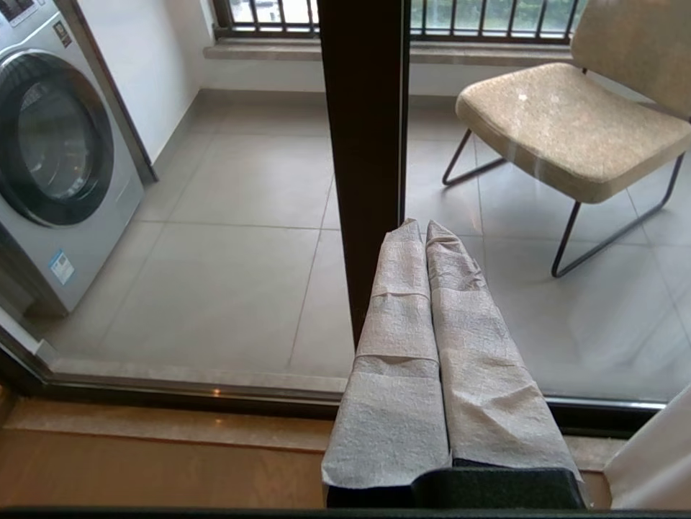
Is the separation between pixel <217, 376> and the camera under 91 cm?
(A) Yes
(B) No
B
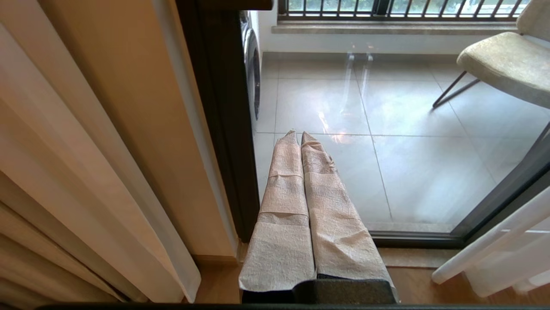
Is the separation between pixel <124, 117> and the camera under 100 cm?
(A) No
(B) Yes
B
